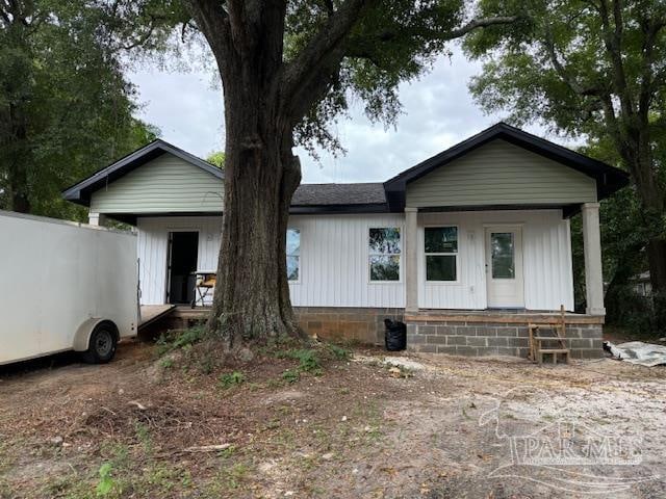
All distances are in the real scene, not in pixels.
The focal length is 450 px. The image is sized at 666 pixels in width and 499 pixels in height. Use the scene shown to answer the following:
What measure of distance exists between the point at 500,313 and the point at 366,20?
6.60 m

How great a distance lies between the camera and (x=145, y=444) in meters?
3.69

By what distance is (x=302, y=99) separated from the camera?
755 cm

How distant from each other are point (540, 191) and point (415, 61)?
4.23 meters

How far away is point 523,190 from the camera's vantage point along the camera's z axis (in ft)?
30.5

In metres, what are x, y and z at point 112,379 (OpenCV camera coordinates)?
(-3.00, 1.78, 6.12)

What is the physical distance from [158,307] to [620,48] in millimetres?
14739

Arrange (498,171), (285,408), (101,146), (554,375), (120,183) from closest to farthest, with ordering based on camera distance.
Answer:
1. (285,408)
2. (554,375)
3. (498,171)
4. (120,183)
5. (101,146)

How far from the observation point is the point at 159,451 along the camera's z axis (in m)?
3.58

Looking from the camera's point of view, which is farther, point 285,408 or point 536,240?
point 536,240

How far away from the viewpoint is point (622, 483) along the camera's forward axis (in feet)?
9.79

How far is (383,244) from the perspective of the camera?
446 inches

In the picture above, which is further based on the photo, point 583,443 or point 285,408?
point 285,408

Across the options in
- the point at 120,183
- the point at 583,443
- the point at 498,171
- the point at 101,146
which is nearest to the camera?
the point at 583,443

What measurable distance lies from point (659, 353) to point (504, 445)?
7.04 meters

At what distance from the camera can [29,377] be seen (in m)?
6.65

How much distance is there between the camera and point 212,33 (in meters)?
6.73

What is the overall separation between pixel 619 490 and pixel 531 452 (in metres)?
0.65

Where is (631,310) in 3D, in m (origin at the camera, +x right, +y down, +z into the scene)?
(9.31, 1.90, 14.02)

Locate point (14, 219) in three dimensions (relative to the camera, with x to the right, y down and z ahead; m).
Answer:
(-4.47, -0.42, 6.30)

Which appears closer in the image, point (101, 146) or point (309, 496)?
point (309, 496)

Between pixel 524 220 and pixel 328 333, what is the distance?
5429mm

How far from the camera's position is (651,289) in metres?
13.1
